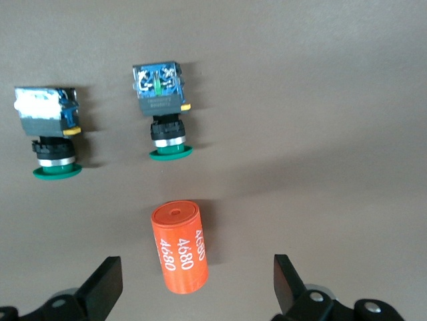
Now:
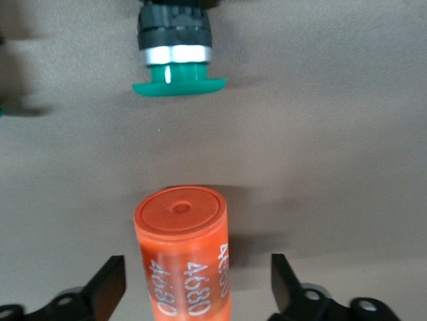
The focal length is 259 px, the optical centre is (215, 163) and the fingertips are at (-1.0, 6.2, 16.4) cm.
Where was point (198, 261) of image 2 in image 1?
[184, 238]
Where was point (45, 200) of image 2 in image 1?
[98, 212]
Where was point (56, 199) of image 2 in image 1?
[104, 211]
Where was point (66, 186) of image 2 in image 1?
[111, 204]
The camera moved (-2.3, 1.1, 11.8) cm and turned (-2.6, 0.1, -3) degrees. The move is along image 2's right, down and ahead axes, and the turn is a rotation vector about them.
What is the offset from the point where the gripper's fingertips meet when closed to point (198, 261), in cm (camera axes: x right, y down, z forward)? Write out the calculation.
Same point in image 1: (184, 238)
Lens distortion: small
Corrected for the turn = (184, 238) rotated by (2.6, -0.1, 3) degrees = (180, 224)
Shift in y = 224 − 261 = -37 px
Pixels from centre = 224 − 163 = 61 px
Depth = (focal length × move down − pixels from centre × move ahead) ÷ shift = (259 × 1.1 − 61 × 11.8) ÷ (-37) = (284.9 − 719.8) ÷ (-37) = -434.9 ÷ (-37) = 11.8 cm
Right of the camera = (x − centre x) × depth ÷ focal length = (198 − 215) × 11.8 ÷ 259 = -0.8 cm
Down from the camera = (y − centre y) × depth ÷ focal length = (261 − 163) × 11.8 ÷ 259 = 4.5 cm
Offset = (right, down, depth) − fingertips = (-0.8, 4.5, 11.8) − (-1.0, 6.2, 16.4) = (0.2, -1.7, -4.6) cm
Between the fingers? no
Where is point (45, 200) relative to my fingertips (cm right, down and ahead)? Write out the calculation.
Same point in image 1: (98, 212)
Lens distortion: small
Corrected for the turn = (98, 212) rotated by (2.6, -0.1, 3) degrees = (96, 194)
Shift in x = 96 − 45 = 51 px
Pixels from centre = 96 − 215 = -119 px
Depth = (focal length × move right − pixels from centre × move ahead) ÷ shift = (259 × (-2.3) − (-119) × 11.8) ÷ 51 = (-595.7 − (-1404.2)) ÷ 51 = 808.5 ÷ 51 = 15.9 cm
Right of the camera = (x − centre x) × depth ÷ focal length = (45 − 215) × 15.9 ÷ 259 = -10.4 cm
Down from the camera = (y − centre y) × depth ÷ focal length = (200 − 163) × 15.9 ÷ 259 = 2.3 cm
Offset = (right, down, depth) − fingertips = (-10.4, 2.3, 15.9) − (-1.0, 6.2, 16.4) = (-9.4, -3.9, -0.5) cm
Between the fingers? no
